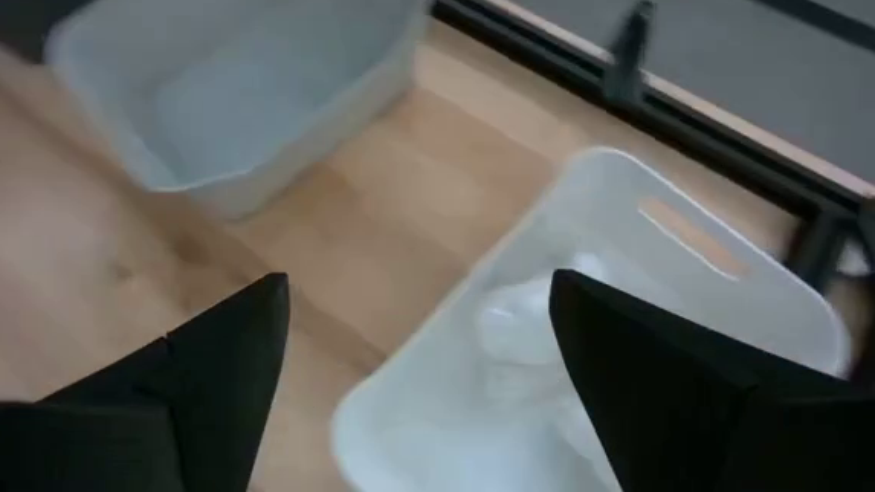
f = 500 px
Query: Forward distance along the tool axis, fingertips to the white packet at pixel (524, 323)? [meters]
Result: For the fingertips to be even with the white packet at pixel (524, 323), the arm must advance 0.122 meters.
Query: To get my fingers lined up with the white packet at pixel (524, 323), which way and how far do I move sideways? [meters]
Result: In the left-right direction, the white packet at pixel (524, 323) is displaced from the claw by 0.060 meters to the right.
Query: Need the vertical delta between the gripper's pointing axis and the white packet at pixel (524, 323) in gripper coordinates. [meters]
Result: In the wrist camera image, the vertical offset of the white packet at pixel (524, 323) from the gripper's pointing line is 0.083 meters down.
